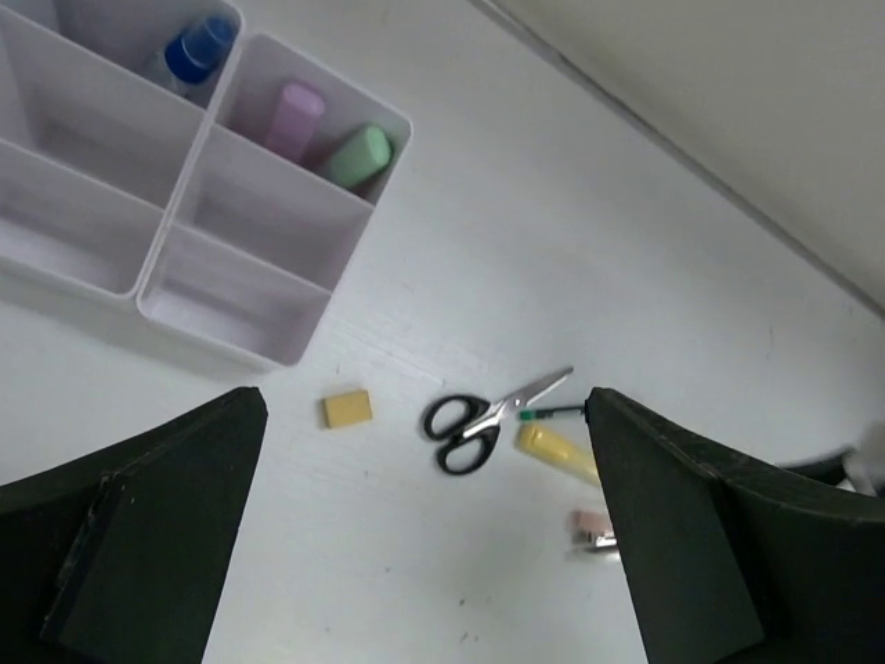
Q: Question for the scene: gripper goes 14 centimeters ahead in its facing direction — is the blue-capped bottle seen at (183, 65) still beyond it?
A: yes
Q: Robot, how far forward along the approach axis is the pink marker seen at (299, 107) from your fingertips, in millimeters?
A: Projected onto the approach axis, the distance from the fingertips to the pink marker seen at (299, 107) comes to 203 millimeters.
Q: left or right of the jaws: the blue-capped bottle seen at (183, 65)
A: With respect to the fingers, the blue-capped bottle seen at (183, 65) is located on the left.
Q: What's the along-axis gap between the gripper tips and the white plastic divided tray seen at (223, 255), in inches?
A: To be level with the white plastic divided tray seen at (223, 255), the gripper must still advance 5.7 inches.
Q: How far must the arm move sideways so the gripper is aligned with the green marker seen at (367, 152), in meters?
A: The side offset from the fingertips to the green marker seen at (367, 152) works out to 0.038 meters left.
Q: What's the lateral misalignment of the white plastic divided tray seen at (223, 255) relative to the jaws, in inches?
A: To be in line with the white plastic divided tray seen at (223, 255), the fingertips should slide 4.7 inches left.
